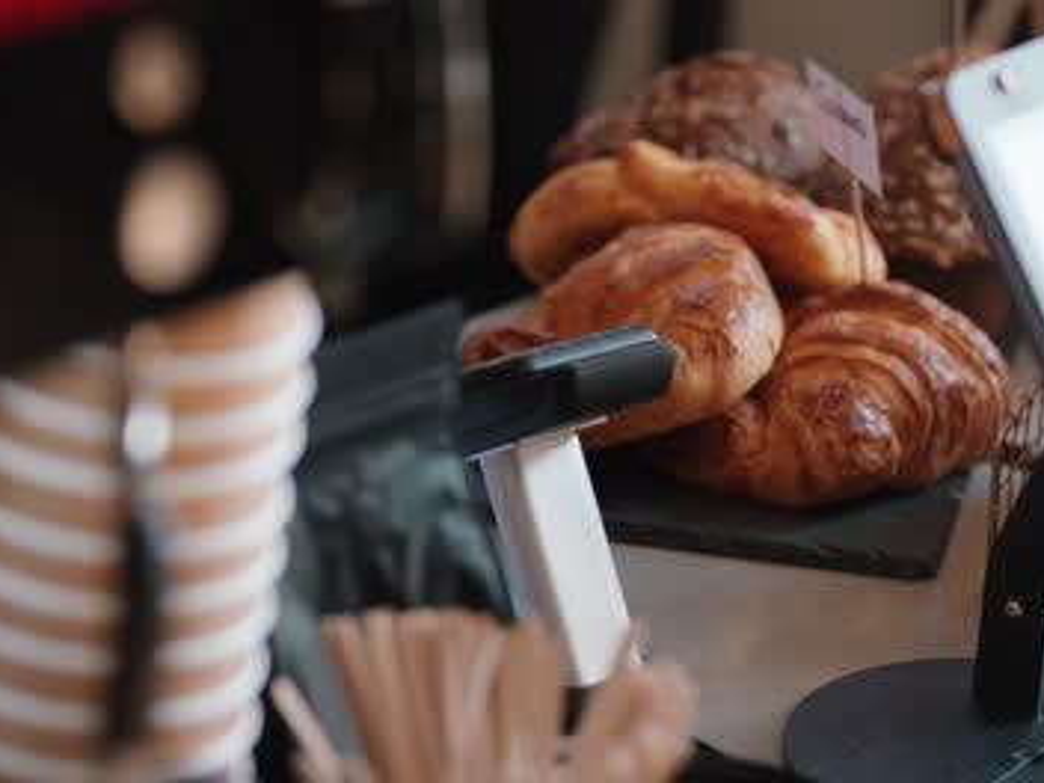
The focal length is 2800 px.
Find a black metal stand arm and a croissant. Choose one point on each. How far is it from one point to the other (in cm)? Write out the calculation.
Black metal stand arm: pixel (1033, 585), depth ≈ 94.2 cm
Croissant: pixel (689, 200), depth ≈ 132.4 cm
Offset in the image plane ≈ 18.6 cm
Depth offset = 132.4 - 94.2 = 38.2 cm
Total distance = √(offset in the image plane² + depth offset²) = √(18.6² + 38.2²) = 42.5 cm
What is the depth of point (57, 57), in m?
0.598
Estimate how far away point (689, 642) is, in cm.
107.3
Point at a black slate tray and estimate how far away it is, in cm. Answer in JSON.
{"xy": [778, 529], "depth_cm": 118.6}
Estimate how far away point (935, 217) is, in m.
1.375
